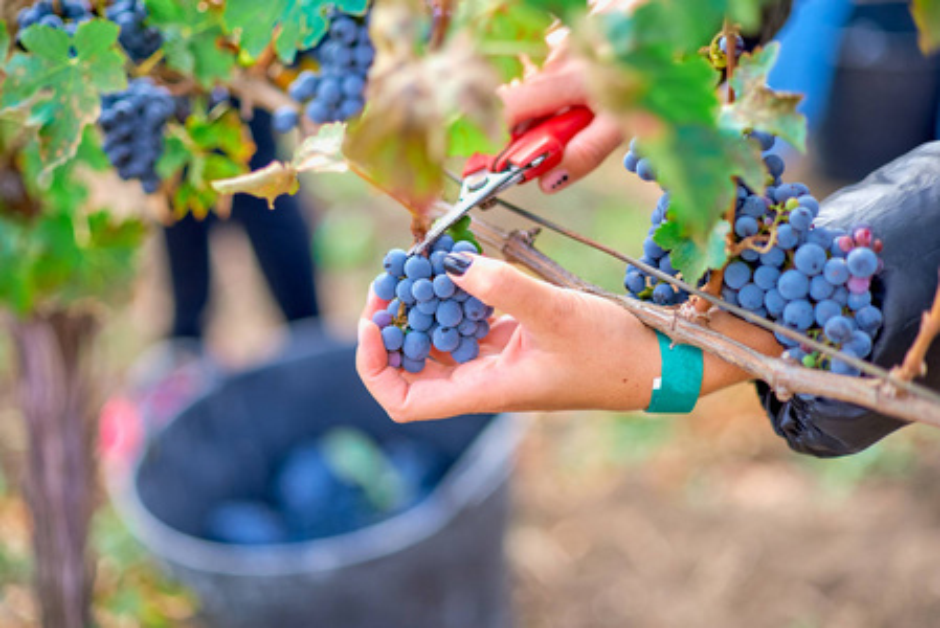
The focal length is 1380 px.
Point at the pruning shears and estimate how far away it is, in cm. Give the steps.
Pixel: (511, 166)
Opposite edges: (409, 252), (585, 107)
Span in pixels = √((585 - 409)² + (252 - 107)²) = 228 px
True span ≈ 14.6 cm
Depth = focal length · true span / span in pixels = 1380 · 14.6 / 228 = 88.4 cm
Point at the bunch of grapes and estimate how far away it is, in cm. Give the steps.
Pixel: (794, 268)
Opposite edges: (631, 151), (878, 329)
Span in pixels = √((878 - 631)² + (329 - 151)²) = 304 px
True span ≈ 16.8 cm
Depth = focal length · true span / span in pixels = 1380 · 16.8 / 304 = 76.3 cm
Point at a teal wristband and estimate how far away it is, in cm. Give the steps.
Pixel: (677, 377)
Opposite edges: (673, 413), (681, 346)
Span in pixels = √((681 - 673)² + (413 - 346)²) = 67 px
True span ≈ 4.0 cm
Depth = focal length · true span / span in pixels = 1380 · 4.0 / 67 = 82.4 cm
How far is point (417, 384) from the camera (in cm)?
81.1
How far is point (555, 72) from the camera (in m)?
0.95
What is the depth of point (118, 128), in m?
0.91
